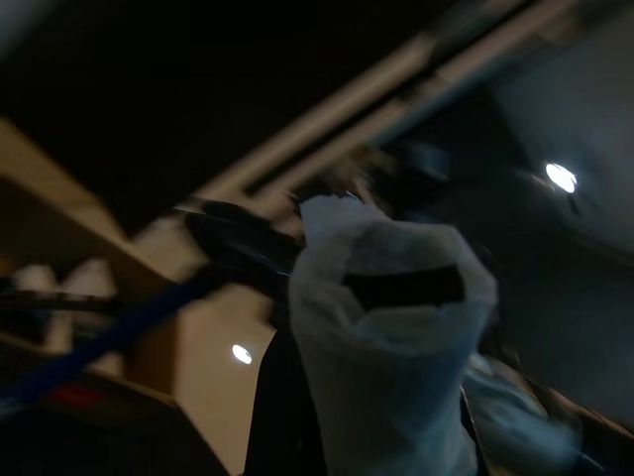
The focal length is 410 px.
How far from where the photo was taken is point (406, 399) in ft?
0.334

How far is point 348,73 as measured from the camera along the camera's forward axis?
91.3cm

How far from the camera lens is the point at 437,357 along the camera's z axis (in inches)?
3.87

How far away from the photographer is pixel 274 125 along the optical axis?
3.123 feet

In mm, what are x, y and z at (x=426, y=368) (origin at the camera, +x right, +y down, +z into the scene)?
(26, 32, 98)

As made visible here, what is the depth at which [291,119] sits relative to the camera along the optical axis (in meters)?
0.950

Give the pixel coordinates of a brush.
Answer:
[163,306]

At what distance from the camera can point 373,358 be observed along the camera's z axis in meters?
0.109

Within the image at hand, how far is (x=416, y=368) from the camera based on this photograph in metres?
0.098

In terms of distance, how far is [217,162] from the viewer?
3.238ft
